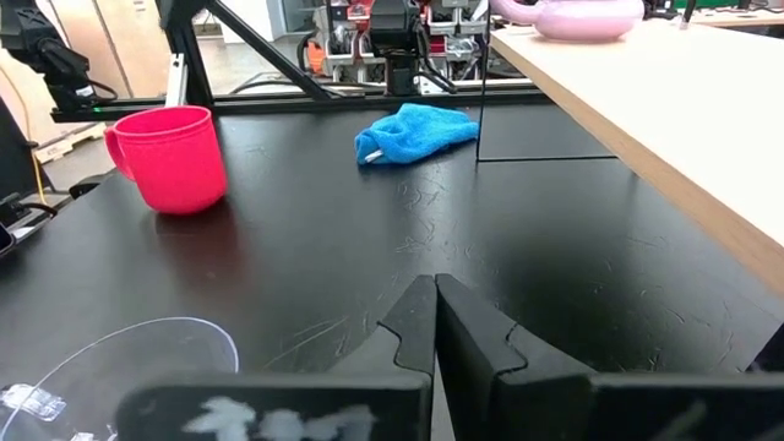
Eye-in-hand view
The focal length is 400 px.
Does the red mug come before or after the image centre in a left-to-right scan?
Before
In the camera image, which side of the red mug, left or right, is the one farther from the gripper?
Left
